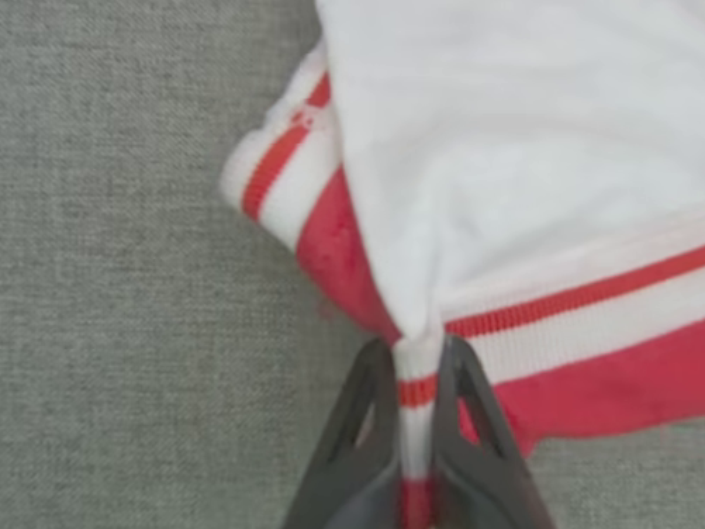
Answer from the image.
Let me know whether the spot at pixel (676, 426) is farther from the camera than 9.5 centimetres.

Yes.

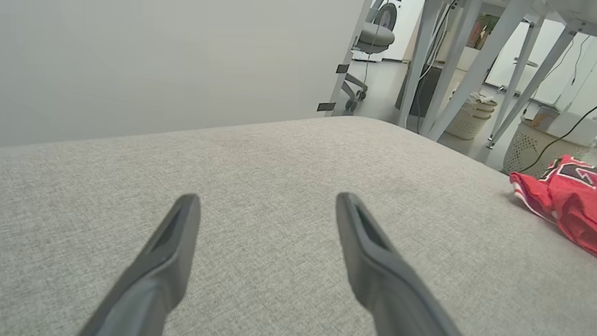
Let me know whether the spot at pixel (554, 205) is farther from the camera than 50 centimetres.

No.

